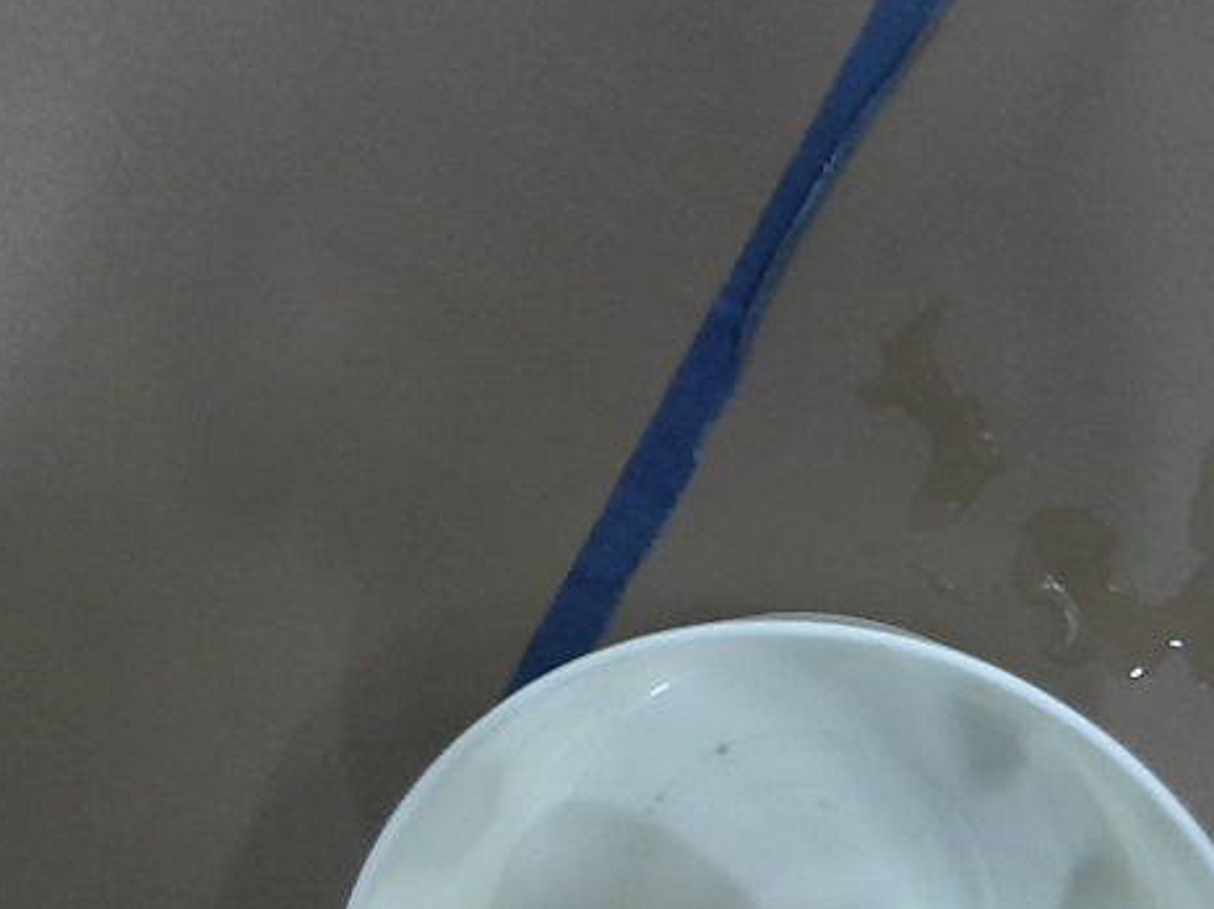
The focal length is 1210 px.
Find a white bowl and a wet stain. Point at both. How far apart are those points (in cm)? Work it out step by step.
White bowl: at (834, 819), depth ≈ 19.3 cm
Wet stain: at (910, 386), depth ≈ 18.7 cm
Difference across the image ≈ 7.0 cm
Depth difference = 19.3 - 18.7 = 0.6 cm
Distance = √(difference across the image² + depth difference²) = √(7.0² + 0.6²) = 7.0 cm
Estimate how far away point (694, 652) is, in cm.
18.7
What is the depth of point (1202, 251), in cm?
18.1
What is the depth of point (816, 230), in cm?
18.6
